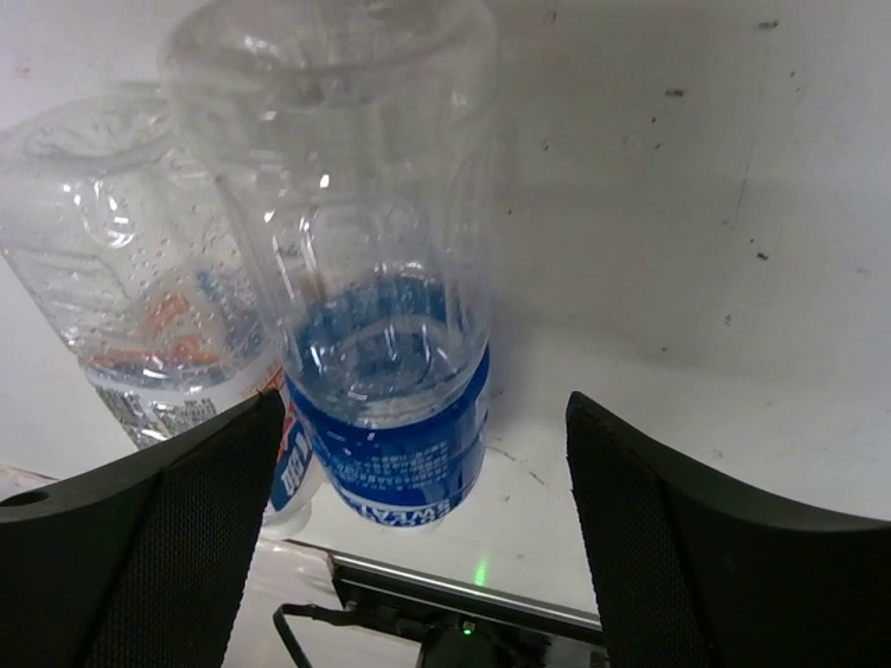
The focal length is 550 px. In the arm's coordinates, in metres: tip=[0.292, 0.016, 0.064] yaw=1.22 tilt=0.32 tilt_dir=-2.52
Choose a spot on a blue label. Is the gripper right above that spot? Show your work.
Blue label: at (400, 476)
Going straight down, the gripper lands at: (430, 384)
Error right in the image ~ -0.007 m
Error up in the image ~ -0.028 m
Image right, in the arm's axes = (cos(yaw), sin(yaw)) = (cos(1.22), sin(1.22)) = (0.344, 0.939)
Image up, in the arm's axes = (-sin(yaw), cos(yaw)) = (-0.939, 0.344)
Move = error right * image right + error up * image up = -0.007 * (0.344, 0.939) + (-0.028) * (-0.939, 0.344) = (0.024, -0.016) m
New position = tip + move = (0.292, 0.016) + (0.024, -0.016) = (0.316, 0.000) m
Length of the move = sqrt(0.024**2 + (-0.016)**2) = 0.029 m
Lined up (within 0.02 m)? 0.029 >= 0.02, so no
